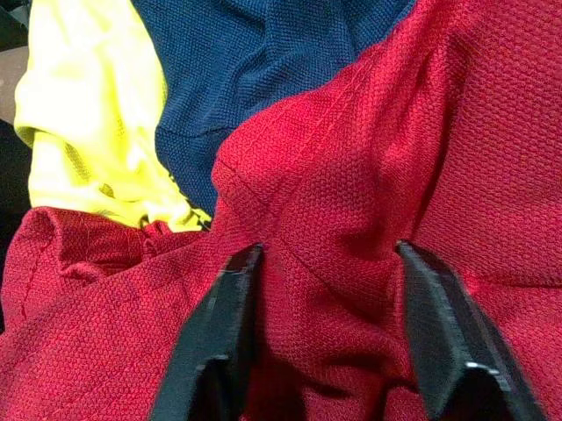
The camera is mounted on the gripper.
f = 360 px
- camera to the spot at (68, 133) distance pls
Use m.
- 0.148 metres or so.
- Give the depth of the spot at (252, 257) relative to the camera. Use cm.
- Approximately 9.6 centimetres.
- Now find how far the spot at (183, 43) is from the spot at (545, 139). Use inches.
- Looks like 4.8 inches.
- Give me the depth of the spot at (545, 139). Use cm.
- It's about 8.3 centimetres away.
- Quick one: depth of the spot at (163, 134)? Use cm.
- 14.1 centimetres from the camera.
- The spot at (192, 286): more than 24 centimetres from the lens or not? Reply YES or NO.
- NO
